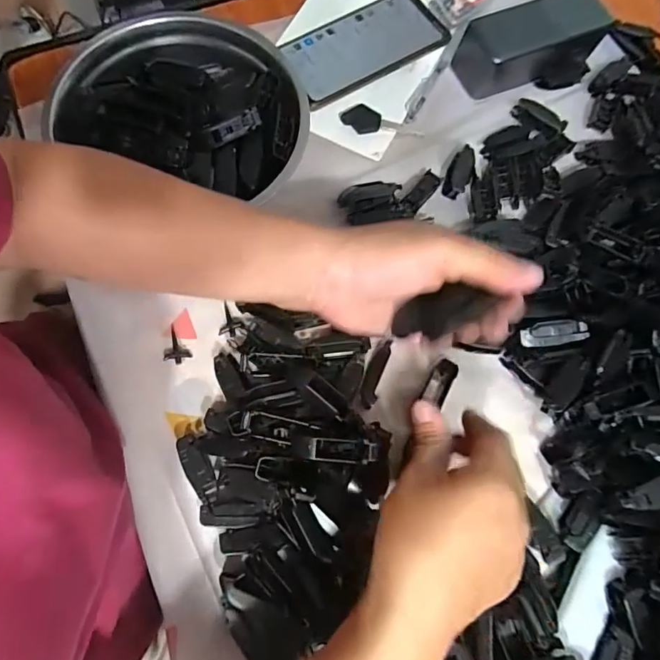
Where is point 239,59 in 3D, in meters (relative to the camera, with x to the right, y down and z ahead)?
(-0.081, -0.236, 0.398)

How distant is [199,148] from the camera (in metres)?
0.359

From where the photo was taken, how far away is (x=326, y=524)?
0.322 m

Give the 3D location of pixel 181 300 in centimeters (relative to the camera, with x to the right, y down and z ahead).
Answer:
(-12.2, -2.4, 37.1)

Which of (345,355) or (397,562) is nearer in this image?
(397,562)

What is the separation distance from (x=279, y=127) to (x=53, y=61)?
238mm

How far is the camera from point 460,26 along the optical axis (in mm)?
472

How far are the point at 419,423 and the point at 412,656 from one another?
0.113m

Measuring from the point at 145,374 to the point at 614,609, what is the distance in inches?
13.99

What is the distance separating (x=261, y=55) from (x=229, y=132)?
9.0 centimetres

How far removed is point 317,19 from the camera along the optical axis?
1.476 feet

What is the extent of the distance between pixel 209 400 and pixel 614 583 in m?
0.299

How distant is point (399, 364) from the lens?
0.379 m

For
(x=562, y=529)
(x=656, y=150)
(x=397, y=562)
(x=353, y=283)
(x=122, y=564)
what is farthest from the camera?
(x=656, y=150)

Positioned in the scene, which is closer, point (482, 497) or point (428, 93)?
point (482, 497)

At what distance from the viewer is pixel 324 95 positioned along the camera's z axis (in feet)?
1.436

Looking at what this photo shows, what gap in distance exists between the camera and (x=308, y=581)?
1.061 feet

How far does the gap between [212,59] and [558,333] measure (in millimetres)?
363

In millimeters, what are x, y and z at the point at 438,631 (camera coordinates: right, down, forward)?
(47, 137, 229)

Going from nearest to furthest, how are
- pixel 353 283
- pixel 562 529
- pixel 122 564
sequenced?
pixel 353 283 < pixel 122 564 < pixel 562 529

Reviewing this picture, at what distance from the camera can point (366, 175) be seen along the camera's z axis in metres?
0.420

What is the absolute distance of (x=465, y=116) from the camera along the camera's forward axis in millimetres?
458

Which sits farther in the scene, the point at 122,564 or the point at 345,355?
the point at 345,355
